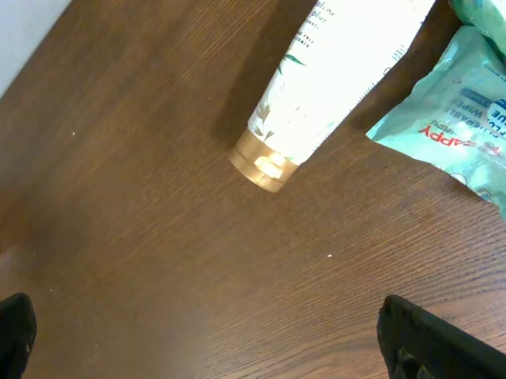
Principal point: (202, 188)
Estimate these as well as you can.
- Where does the packet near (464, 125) lie, in inches, relative to the point between the gripper's closed fingertips? Use camera axes x right, y down, z forward.
= (5.9, -2.8, 3.9)
- in camera coordinates (x right, y down, z forward), what is the position of the tube? use inches.
= (3.7, -3.7, 8.2)
